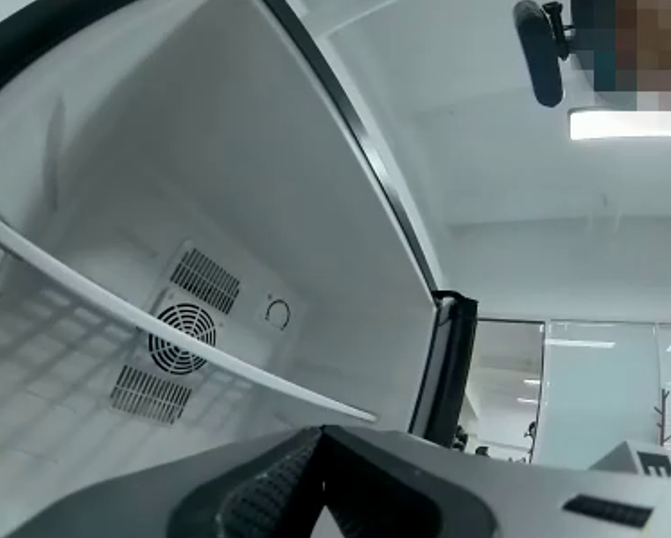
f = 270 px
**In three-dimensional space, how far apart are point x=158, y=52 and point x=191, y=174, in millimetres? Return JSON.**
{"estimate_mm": 139}

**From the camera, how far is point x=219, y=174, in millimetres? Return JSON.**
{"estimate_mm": 218}

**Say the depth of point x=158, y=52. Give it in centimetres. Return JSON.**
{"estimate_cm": 10.1}

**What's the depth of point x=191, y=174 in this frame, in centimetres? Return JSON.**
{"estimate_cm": 22.9}

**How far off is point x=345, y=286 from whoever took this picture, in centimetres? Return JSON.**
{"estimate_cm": 35.0}

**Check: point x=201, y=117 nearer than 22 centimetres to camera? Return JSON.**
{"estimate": true}

